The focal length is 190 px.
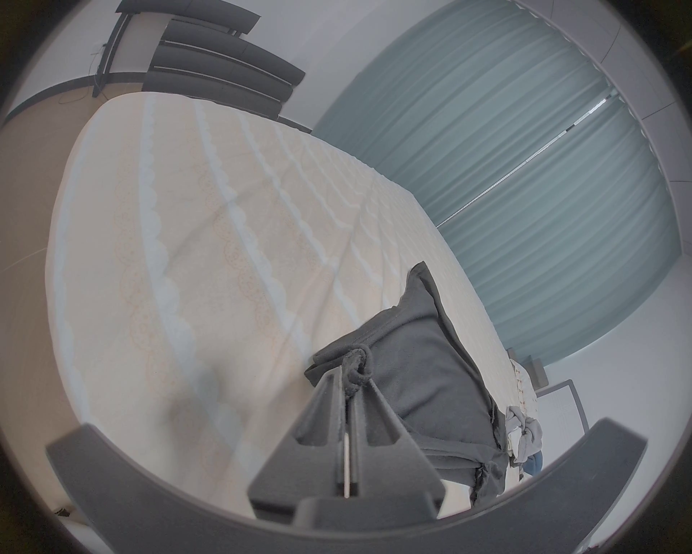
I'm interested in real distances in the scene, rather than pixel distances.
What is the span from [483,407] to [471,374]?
7.7 cm

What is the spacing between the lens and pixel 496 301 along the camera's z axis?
1.273m

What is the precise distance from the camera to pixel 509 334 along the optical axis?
1.265 meters

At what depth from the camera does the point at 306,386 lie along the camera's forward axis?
122 millimetres

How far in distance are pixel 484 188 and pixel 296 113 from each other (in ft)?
6.174

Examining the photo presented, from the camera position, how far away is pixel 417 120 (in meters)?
1.200

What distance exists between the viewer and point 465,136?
41.73 inches

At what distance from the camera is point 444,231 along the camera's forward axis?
4.503 ft

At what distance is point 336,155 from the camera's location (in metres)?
0.457

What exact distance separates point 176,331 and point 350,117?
2120 millimetres

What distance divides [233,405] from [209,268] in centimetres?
9.3

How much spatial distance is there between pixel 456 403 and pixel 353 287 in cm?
22.3

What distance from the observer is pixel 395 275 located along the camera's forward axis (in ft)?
0.999

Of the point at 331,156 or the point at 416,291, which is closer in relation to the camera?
the point at 416,291

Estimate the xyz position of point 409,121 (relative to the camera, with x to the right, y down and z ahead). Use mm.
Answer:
(544, -1301, 1235)

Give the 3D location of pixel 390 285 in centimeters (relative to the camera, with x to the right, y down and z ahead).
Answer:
(6.9, 1.4, 27.6)

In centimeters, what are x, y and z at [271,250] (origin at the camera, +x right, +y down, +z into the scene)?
(-6.7, -2.4, 16.4)

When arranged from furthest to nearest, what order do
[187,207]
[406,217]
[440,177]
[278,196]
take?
[440,177], [406,217], [278,196], [187,207]

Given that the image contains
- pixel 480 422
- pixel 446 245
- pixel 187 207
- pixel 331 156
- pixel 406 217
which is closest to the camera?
pixel 187 207

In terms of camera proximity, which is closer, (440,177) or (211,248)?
(211,248)

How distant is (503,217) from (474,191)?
0.294 meters

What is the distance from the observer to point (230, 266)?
129mm
